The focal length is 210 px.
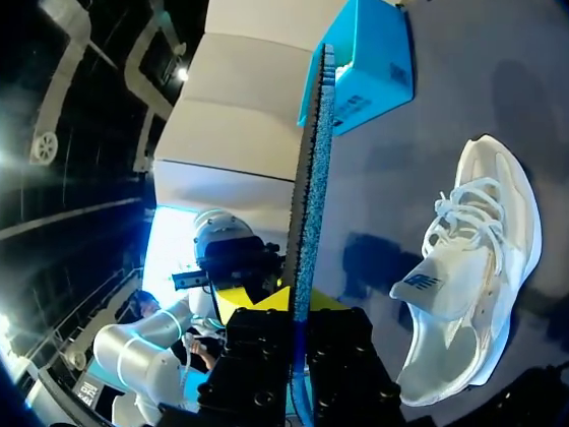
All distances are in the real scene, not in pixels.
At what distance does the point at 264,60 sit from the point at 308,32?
53.8 centimetres

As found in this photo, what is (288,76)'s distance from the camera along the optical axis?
70.67 inches

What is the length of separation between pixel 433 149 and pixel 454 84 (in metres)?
0.122

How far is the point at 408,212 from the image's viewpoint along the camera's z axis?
1.046 feet

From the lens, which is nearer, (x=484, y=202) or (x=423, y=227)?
(x=484, y=202)

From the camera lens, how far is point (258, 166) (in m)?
1.755

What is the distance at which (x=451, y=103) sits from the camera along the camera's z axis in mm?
223

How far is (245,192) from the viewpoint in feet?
6.043

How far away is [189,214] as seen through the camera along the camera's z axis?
179.4cm

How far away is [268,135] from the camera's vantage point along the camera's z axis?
1811mm

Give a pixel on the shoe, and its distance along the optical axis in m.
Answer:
(479, 264), 0.104 m

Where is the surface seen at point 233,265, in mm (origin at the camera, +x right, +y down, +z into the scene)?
(-51, 52, 205)

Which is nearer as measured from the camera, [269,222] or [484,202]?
[484,202]

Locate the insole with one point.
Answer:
(311,163)

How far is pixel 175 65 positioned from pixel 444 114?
621.6 centimetres

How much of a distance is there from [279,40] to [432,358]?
2.497 metres

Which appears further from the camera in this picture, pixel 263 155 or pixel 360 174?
pixel 263 155

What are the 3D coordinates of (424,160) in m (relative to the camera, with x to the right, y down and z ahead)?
(0.229, -0.088, 0.291)

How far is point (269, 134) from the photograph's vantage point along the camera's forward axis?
71.39 inches
